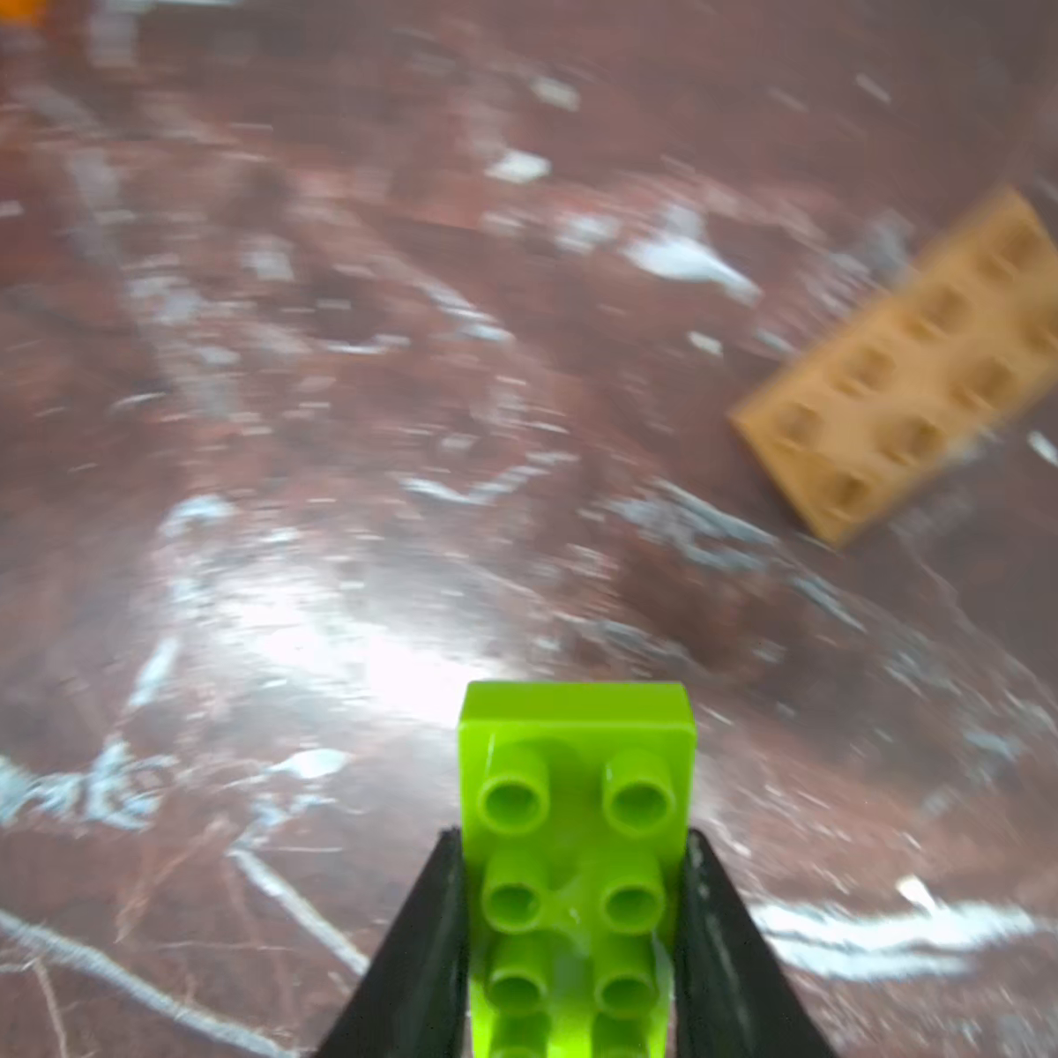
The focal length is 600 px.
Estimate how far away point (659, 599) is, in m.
0.137
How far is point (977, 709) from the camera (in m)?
0.136
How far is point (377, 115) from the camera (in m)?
0.126
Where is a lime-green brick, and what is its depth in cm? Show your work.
Position in the image: (573, 755)
Edges: (467, 870), (681, 870)
Apparent size = 681 - 467 = 214 px
Real size ≈ 3.0 cm
Distance = focal length × real size / apparent size = 600 × 3.0 / 214 = 8.4 cm
